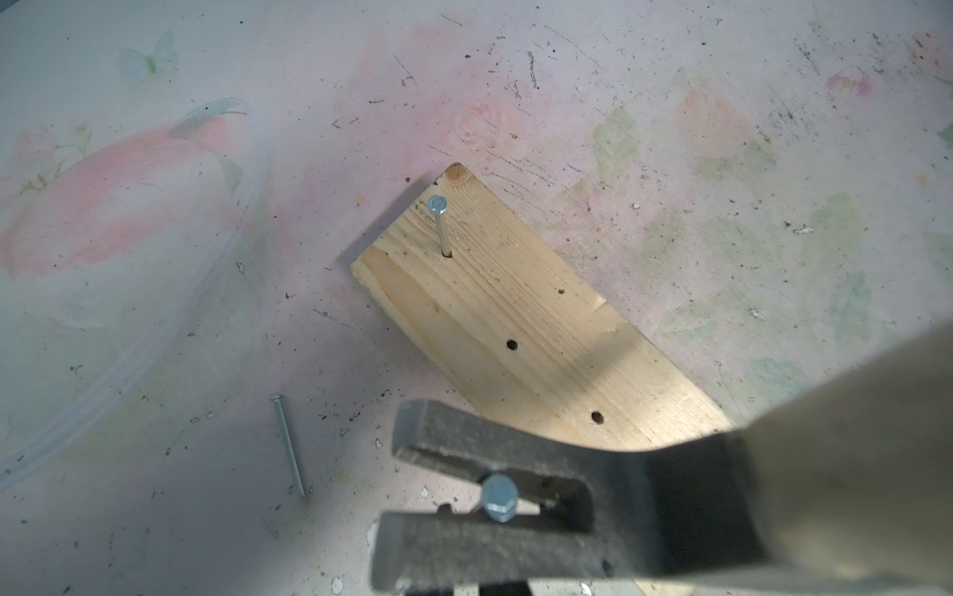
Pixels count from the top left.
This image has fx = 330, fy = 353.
The TCP must translate sideways to align with the nail at [283, 423], by 0.103 meters left.
The distance between the lens and the nail at [283, 423] is 0.189 meters.
